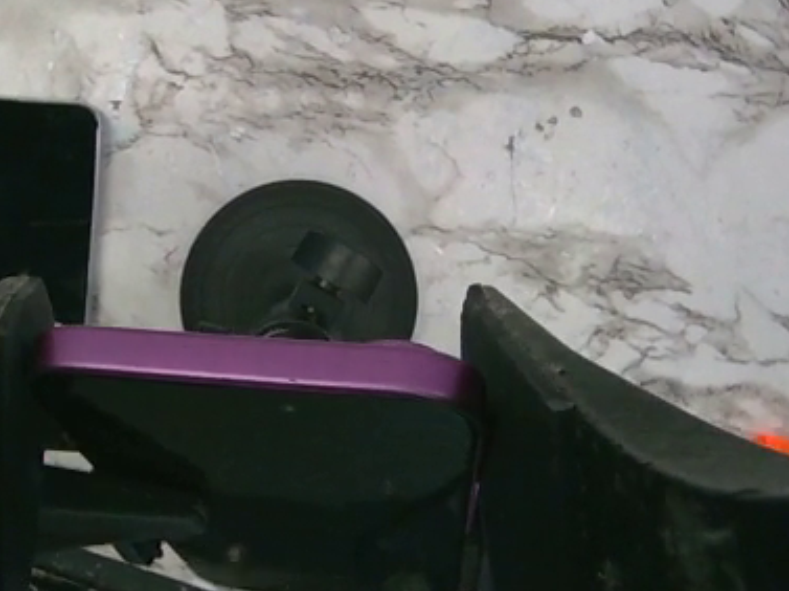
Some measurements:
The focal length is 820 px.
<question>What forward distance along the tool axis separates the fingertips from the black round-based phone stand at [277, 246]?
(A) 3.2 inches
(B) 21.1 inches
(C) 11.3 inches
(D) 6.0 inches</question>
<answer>(D) 6.0 inches</answer>
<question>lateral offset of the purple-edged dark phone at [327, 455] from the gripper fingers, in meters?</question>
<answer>right 0.011 meters</answer>
